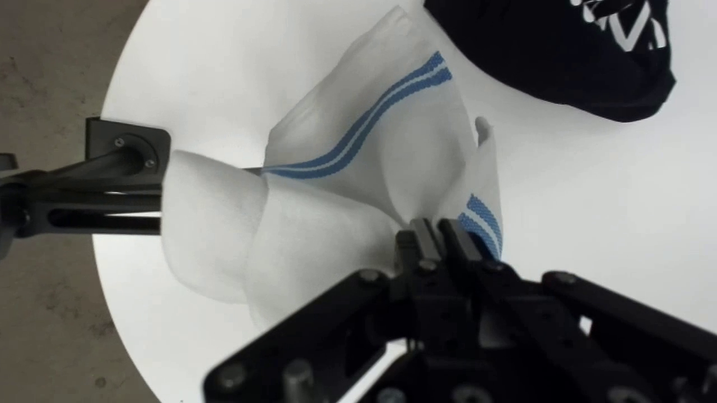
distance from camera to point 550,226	0.536 m
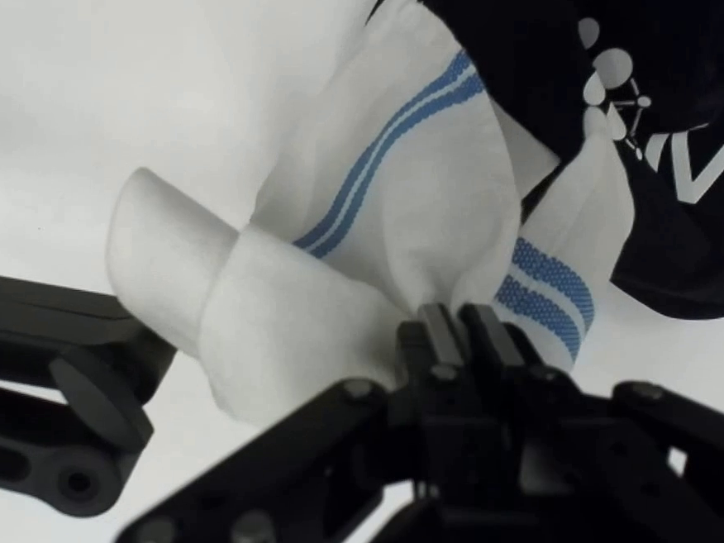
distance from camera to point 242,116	0.397 m
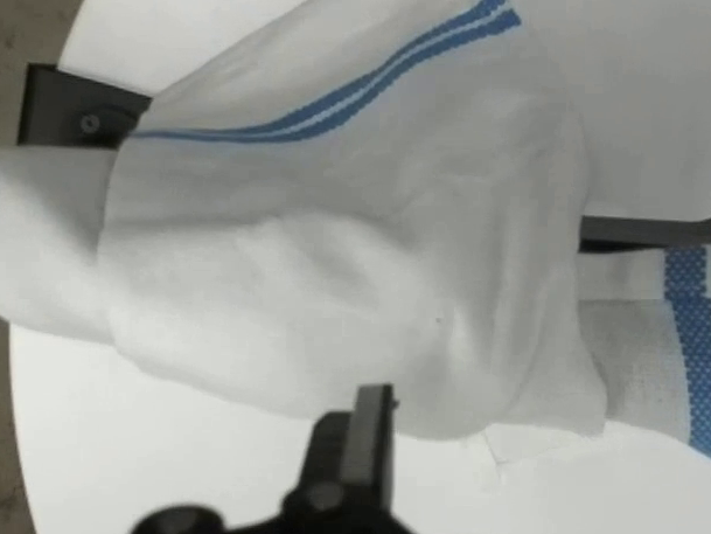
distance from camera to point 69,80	0.460 m
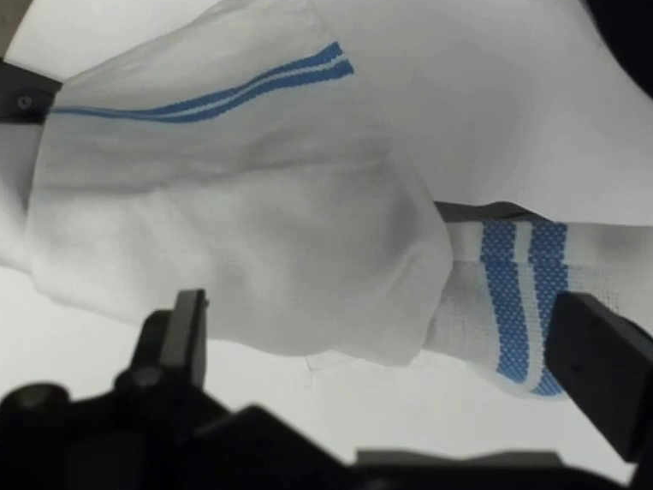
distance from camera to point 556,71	0.439 m
